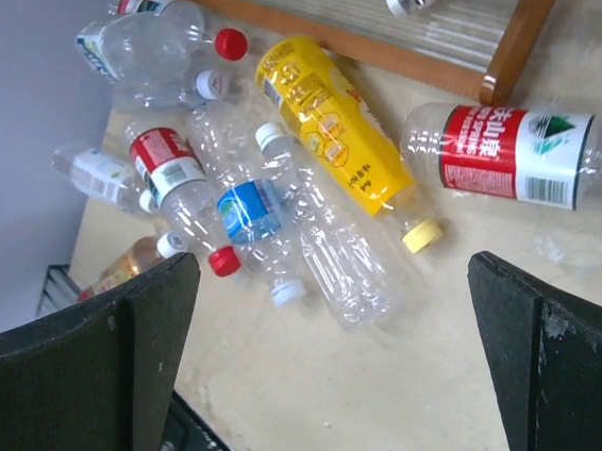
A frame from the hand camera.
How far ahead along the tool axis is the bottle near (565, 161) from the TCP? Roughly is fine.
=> ~12 cm.
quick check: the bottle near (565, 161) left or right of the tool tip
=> Right.
